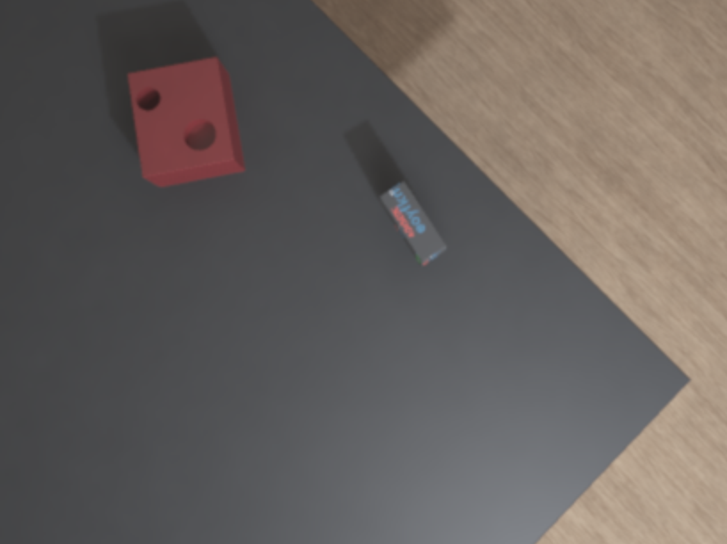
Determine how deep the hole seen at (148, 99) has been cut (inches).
1.4
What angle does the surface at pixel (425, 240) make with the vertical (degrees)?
90
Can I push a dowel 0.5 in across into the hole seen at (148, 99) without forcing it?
yep
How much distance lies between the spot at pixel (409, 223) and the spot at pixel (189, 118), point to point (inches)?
10.6
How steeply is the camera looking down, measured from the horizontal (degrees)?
85
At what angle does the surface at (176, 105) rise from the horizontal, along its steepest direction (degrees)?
0
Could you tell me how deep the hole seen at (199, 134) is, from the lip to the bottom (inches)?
0.6
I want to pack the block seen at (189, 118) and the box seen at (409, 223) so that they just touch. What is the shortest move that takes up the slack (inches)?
6.5
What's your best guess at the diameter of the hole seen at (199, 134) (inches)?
1.4
